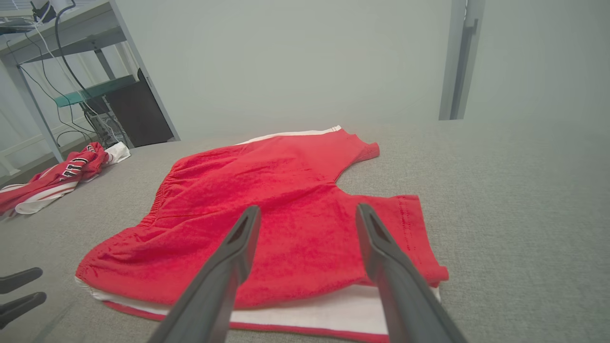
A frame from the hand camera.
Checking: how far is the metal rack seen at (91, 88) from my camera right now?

Approx. 115.5 cm.

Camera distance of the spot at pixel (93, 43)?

Approx. 120.0 cm.

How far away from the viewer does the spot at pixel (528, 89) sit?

Approx. 57.5 cm.

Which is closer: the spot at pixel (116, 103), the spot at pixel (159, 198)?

The spot at pixel (159, 198).

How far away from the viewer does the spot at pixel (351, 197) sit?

Approx. 24.2 cm.

